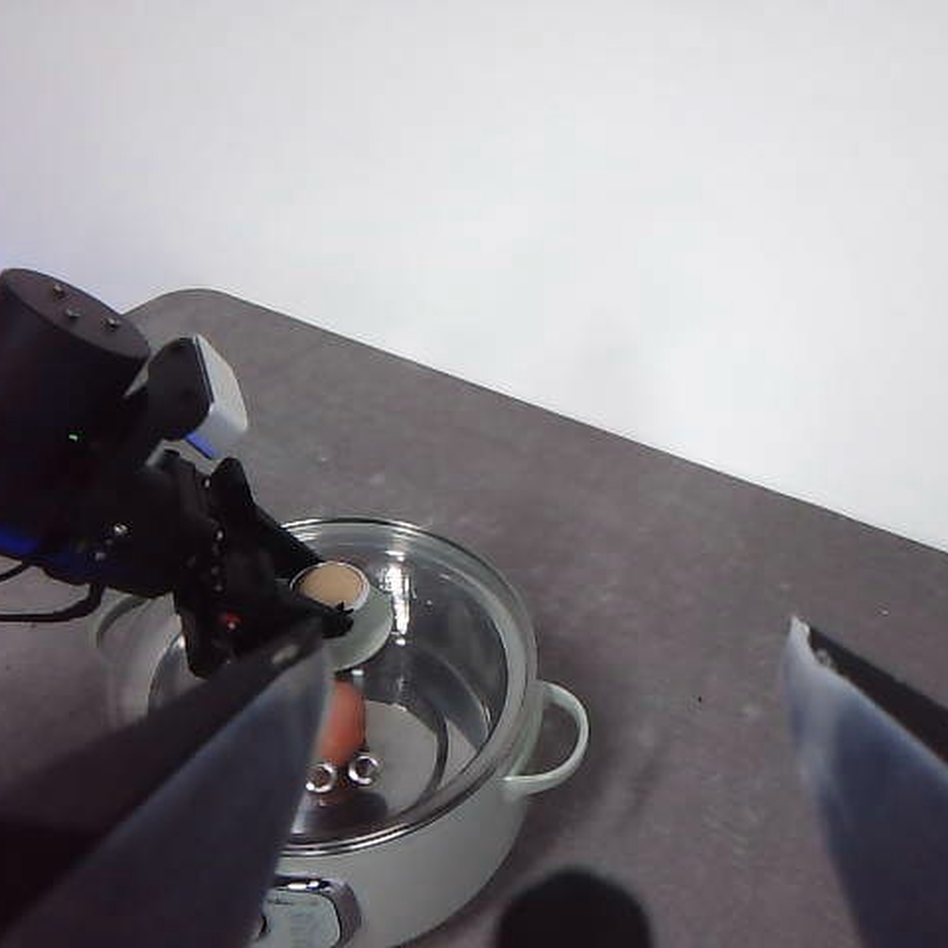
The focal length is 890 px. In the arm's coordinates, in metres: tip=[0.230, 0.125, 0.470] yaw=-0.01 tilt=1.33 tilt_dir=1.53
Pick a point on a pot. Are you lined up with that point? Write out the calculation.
Pot: pixel (486, 832)
Going straight down, the gripper lands: below the picture
Offset right in the picture ≈ 0.010 m
Offset up in the picture ≈ 0.196 m
Picture right, in the arm's axes = (cos(yaw), sin(yaw)) = (cos(-0.01), sin(-0.01)) = (1.000, -0.010)
Picture up, in the arm's axes = (-sin(yaw), cos(yaw)) = (0.010, 1.000)
Move = offset right × picture right + offset up × picture up = 0.010 × (1.000, -0.010) + 0.196 × (0.010, 1.000) = (0.012, 0.196) m
New position = tip + move = (0.230, 0.125) + (0.012, 0.196) = (0.242, 0.321) m
Length of the move = √(0.012² + 0.196²) = 0.196 m
Lined up (within 0.02 m)? 0.196 ≥ 0.02, so no
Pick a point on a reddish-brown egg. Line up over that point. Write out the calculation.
Reddish-brown egg: pixel (352, 713)
Going straight down, the gripper lands: below the picture
Offset right in the picture ≈ -0.075 m
Offset up in the picture ≈ 0.251 m
Picture right, in the arm's axes = (cos(yaw), sin(yaw)) = (cos(-0.01), sin(-0.01)) = (1.000, -0.010)
Picture up, in the arm's axes = (-sin(yaw), cos(yaw)) = (0.010, 1.000)
Move = offset right × picture right + offset up × picture up = -0.075 × (1.000, -0.010) + 0.251 × (0.010, 1.000) = (-0.072, 0.252) m
New position = tip + move = (0.230, 0.125) + (-0.072, 0.252) = (0.158, 0.377) m
Length of the move = √((-0.072)² + 0.252²) = 0.262 m
Already lined up (within 0.02 m)? 0.262 ≥ 0.02, so no
